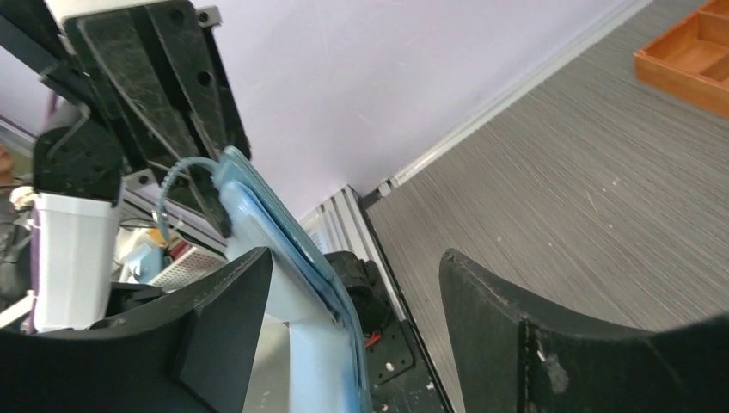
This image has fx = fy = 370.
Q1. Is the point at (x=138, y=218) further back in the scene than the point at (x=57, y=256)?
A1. yes

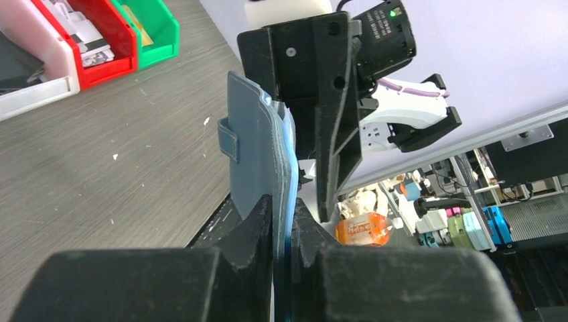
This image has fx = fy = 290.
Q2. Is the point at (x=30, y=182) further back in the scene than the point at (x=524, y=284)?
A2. no

